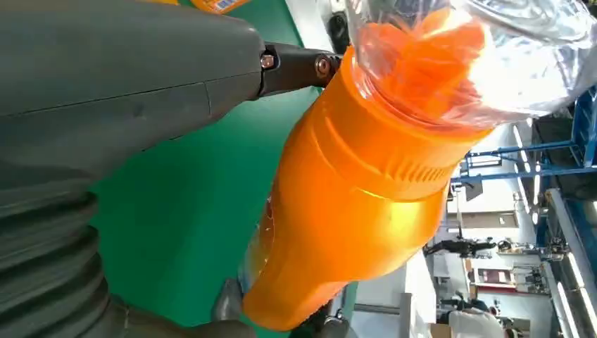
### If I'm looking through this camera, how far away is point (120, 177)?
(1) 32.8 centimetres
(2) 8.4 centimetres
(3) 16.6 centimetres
1

